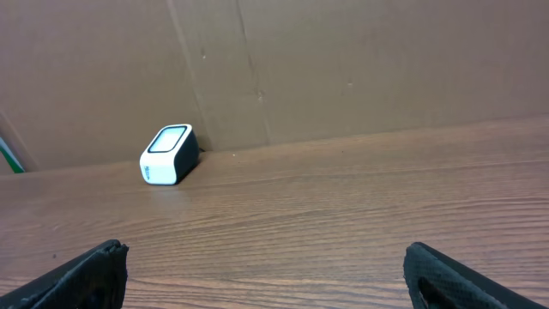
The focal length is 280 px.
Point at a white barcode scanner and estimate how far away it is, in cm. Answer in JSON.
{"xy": [168, 160], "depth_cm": 55.2}
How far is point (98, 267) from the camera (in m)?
0.079
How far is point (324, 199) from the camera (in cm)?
42.6
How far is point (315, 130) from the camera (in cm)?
62.7
